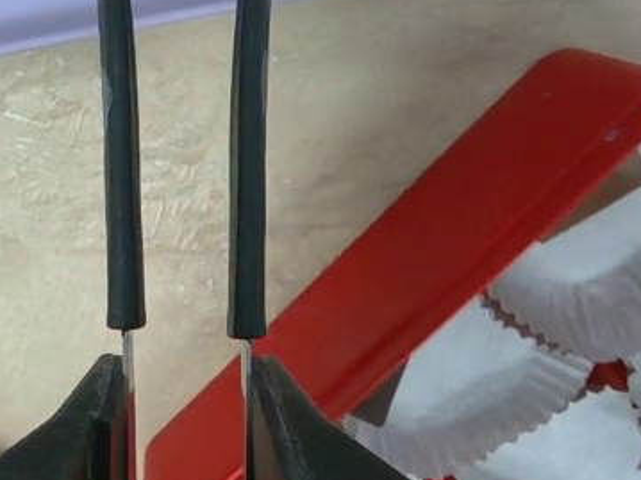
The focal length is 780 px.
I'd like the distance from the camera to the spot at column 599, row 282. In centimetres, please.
26.2 cm
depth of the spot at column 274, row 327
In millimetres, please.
252 mm
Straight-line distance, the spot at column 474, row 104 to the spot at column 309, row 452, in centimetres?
17.0 cm
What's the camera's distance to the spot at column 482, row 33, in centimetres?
23.8 cm
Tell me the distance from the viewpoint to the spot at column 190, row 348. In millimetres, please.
255 mm
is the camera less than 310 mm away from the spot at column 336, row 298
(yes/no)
yes
